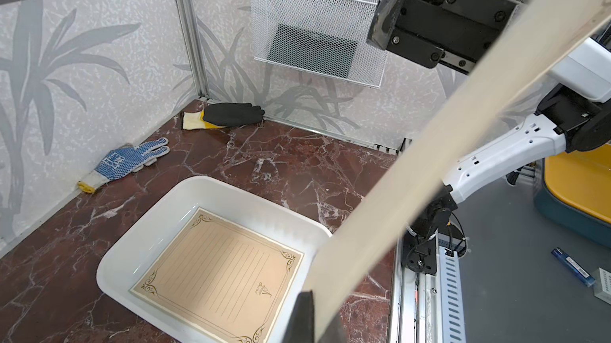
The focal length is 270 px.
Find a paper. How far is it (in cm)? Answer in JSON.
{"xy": [218, 280], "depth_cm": 49.2}
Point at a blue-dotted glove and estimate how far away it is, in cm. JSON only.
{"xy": [127, 159], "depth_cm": 66.6}
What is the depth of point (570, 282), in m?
0.551
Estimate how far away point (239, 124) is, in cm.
81.7
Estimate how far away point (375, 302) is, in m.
0.496
